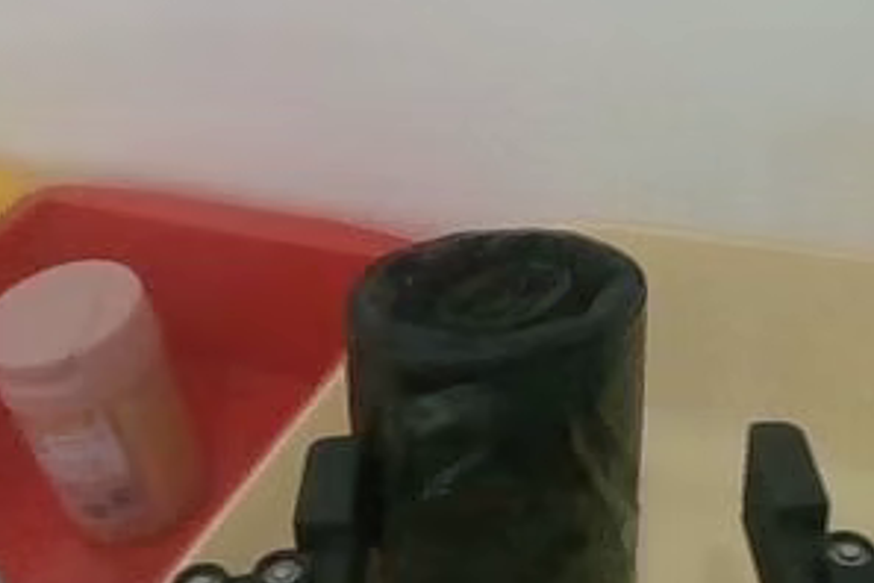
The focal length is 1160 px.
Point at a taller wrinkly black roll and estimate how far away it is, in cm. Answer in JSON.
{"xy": [495, 343], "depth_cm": 15.1}
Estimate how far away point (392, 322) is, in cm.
15.7
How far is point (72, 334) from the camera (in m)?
0.336
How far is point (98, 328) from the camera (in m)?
0.336
